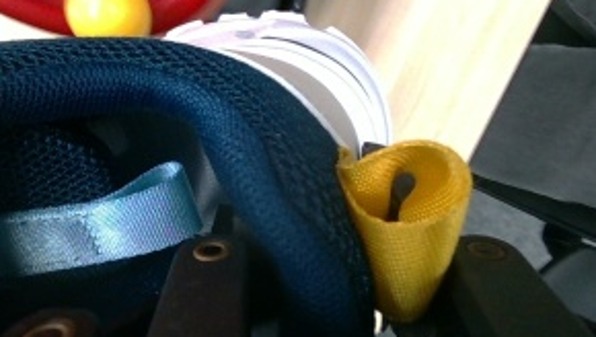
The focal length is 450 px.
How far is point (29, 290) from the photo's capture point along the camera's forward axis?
0.090 meters

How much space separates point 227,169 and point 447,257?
39mm

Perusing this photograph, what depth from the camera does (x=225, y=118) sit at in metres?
0.076

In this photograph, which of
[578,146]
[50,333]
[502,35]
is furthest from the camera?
[578,146]

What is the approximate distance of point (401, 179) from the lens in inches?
3.11

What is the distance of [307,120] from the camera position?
82 mm

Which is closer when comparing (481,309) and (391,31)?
(481,309)

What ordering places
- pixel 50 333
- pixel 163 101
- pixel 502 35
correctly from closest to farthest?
pixel 50 333 → pixel 163 101 → pixel 502 35

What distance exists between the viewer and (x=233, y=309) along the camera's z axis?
0.061 m

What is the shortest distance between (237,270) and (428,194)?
0.034 meters

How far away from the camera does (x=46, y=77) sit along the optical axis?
74mm

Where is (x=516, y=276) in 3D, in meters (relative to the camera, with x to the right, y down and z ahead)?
(0.034, 0.017, 0.070)

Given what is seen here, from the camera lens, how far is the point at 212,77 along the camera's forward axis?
0.079m

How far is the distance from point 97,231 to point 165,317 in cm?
3.9

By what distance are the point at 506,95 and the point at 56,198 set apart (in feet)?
1.916

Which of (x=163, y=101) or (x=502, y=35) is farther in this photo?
(x=502, y=35)

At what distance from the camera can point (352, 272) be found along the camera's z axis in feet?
0.241

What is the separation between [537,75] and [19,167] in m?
0.612

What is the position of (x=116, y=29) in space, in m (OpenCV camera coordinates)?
(-0.068, -0.052, 0.161)

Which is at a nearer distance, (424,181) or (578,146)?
(424,181)

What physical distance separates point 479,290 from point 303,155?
0.034 metres

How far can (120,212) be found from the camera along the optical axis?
8.9cm

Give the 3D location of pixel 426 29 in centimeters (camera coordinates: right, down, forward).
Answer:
(13.6, -14.8, 47.3)
